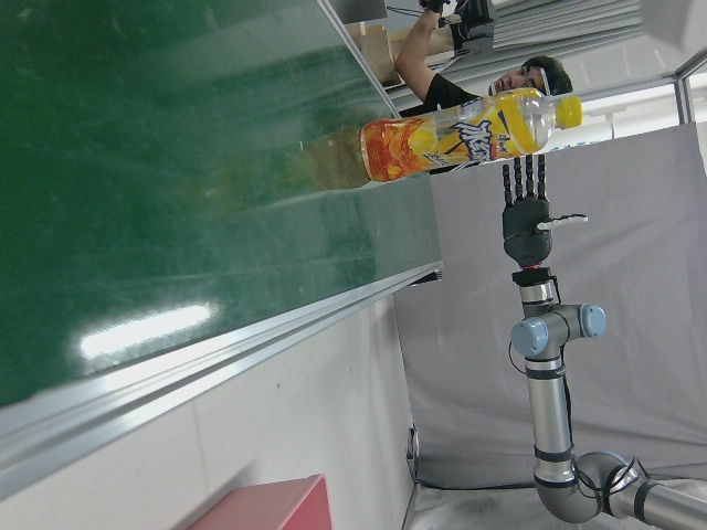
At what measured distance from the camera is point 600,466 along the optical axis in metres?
1.152

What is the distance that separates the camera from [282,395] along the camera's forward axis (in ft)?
2.388

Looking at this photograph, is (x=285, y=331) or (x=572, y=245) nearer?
(x=285, y=331)

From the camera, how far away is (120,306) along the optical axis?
145 millimetres

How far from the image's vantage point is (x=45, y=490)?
344 mm

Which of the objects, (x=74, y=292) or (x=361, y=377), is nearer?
(x=74, y=292)

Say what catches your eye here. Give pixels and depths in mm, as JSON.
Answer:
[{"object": "bottle", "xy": [466, 135], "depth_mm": 483}]

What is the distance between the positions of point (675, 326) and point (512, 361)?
458 mm

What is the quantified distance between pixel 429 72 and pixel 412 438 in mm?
1185

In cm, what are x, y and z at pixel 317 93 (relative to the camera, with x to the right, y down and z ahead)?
(-2.8, -12.9, 38.4)

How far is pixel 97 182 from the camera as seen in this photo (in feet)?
0.465

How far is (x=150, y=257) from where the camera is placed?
0.526ft

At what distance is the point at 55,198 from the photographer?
0.417ft

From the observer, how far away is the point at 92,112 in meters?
0.144

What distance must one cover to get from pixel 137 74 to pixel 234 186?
0.067 m

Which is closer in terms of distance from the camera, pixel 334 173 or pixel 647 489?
pixel 334 173

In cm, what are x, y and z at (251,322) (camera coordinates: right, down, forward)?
(-4.6, 2.6, 22.4)

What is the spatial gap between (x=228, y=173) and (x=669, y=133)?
155.0 cm
